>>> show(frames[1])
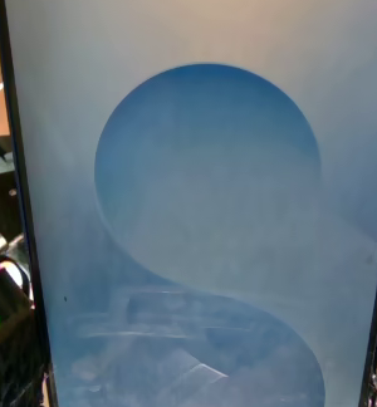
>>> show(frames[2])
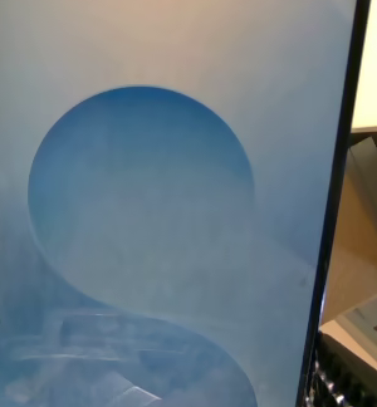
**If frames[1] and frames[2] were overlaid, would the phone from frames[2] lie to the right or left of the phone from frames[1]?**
left

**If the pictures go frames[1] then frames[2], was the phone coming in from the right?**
yes

